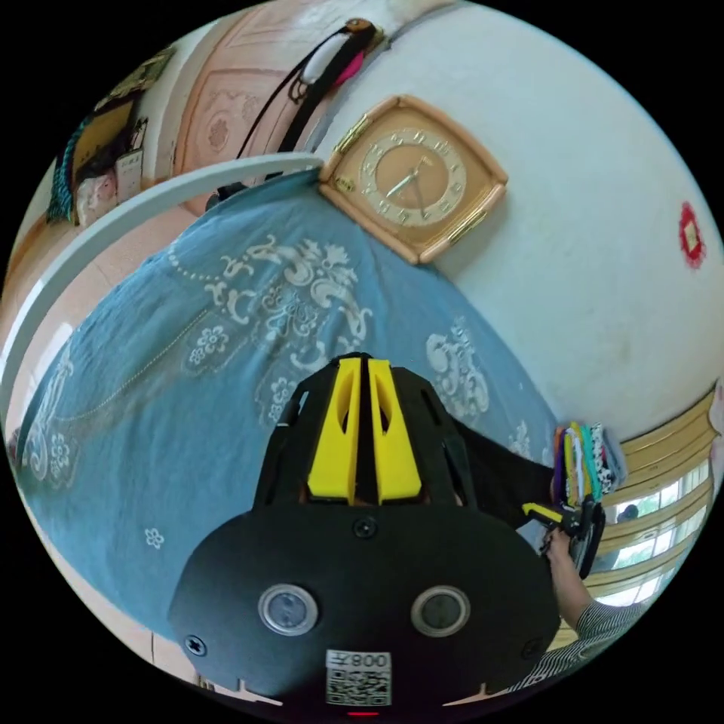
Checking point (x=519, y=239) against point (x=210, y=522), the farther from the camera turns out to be point (x=519, y=239).
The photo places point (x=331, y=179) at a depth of 404 mm.
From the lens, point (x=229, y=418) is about 200 mm away.
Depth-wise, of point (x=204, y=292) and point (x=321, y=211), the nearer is point (x=204, y=292).
